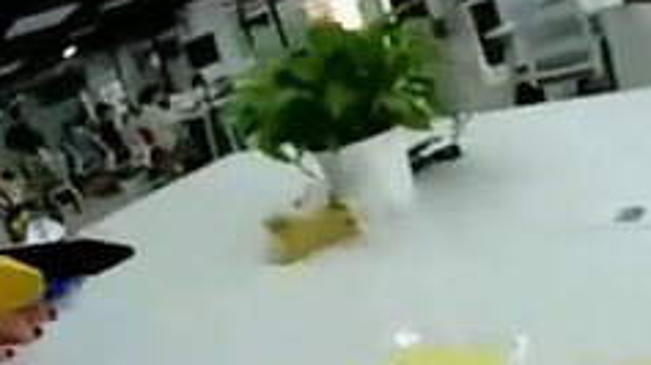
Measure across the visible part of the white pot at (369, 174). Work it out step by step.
Real size: about 12.5 cm
Opposite edges: (334, 191), (407, 166)
Size in pixels = sqrt((407 - 334)^2 + (191 - 166)^2) = 77 px
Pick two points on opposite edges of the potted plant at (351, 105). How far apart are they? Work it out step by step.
Real size: about 30.4 cm
Opposite edges: (246, 76), (424, 125)
Size in pixels = sqrt((424 - 246)^2 + (125 - 76)^2) = 185 px
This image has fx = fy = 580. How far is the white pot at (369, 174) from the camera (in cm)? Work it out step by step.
Distance = focal length * real size / size in pixels = 580 * 12.5 / 77 = 94.2 cm
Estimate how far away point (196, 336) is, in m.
0.70
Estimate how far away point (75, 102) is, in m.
5.16
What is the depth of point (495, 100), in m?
4.86
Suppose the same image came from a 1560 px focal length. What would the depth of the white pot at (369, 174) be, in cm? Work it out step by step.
Distance = focal length * real size / size in pixels = 1560 * 12.5 / 77 = 253.2 cm
